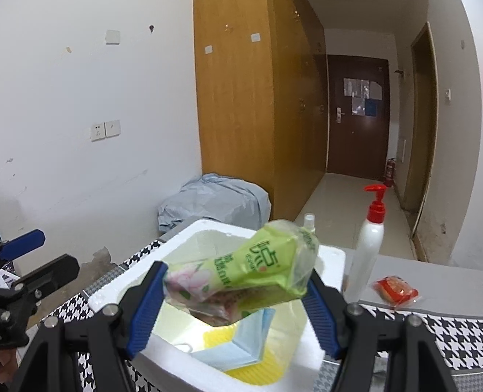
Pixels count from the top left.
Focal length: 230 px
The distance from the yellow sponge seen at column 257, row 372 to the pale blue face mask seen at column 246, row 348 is 33 mm.
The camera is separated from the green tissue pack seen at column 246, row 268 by 87 mm.
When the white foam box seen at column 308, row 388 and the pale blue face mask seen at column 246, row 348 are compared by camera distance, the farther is the pale blue face mask.
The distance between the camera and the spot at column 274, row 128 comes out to 1333 mm.
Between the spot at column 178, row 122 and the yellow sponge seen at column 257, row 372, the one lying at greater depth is the spot at column 178, row 122.
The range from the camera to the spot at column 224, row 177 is 1617 mm.
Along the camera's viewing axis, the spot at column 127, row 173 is 1129 mm out.
